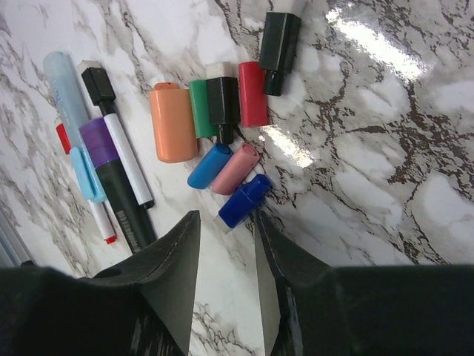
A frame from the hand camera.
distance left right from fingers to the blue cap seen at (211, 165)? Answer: Left: 9 mm.
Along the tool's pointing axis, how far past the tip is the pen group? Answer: 46 mm.
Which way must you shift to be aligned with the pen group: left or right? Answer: Left.
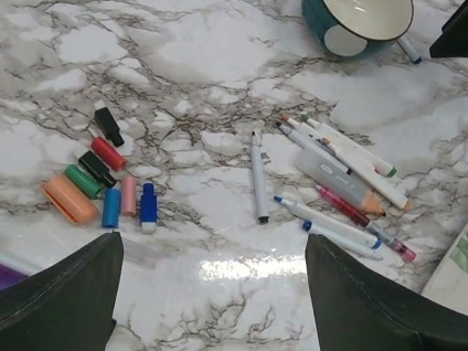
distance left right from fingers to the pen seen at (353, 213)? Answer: Right: 121 mm.
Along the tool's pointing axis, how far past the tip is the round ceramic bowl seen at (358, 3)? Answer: 390 mm.
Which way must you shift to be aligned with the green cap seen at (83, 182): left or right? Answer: Left.
